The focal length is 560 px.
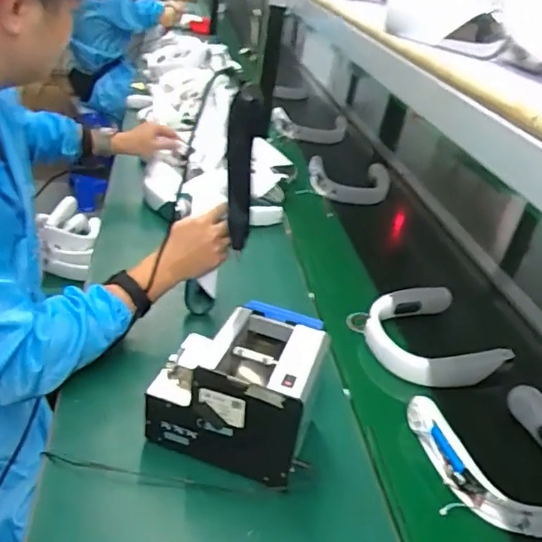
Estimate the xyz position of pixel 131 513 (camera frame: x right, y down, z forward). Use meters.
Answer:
(-0.153, 0.265, 0.604)

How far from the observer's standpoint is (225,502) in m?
0.622

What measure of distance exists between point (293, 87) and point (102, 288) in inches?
69.32

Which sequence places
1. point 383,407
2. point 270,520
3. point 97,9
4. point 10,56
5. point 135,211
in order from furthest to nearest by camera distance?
point 97,9 → point 135,211 → point 383,407 → point 10,56 → point 270,520

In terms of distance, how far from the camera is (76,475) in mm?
623

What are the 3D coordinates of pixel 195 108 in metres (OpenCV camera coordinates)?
(-0.222, -0.476, 1.638)

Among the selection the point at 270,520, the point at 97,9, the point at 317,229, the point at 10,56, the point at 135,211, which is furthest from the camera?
the point at 97,9

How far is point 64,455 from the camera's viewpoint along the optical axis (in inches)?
25.36

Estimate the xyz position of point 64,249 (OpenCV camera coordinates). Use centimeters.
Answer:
(-52.6, -5.5, 141.3)

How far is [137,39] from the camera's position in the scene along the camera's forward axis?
2627mm

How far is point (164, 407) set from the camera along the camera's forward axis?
641 millimetres

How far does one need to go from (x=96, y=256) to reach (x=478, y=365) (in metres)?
0.746

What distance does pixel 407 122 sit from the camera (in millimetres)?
2810

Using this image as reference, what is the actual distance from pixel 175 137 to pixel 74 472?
823 mm

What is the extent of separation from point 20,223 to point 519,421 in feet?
2.570

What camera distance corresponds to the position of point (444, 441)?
0.718 m

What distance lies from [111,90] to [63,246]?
1340 millimetres

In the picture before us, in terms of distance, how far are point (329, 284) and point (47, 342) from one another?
690 mm

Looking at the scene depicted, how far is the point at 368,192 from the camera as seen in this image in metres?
1.451

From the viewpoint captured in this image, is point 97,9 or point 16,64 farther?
point 97,9

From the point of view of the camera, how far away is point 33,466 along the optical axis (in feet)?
2.623

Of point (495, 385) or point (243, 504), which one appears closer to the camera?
point (243, 504)

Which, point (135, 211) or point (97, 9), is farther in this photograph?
point (97, 9)
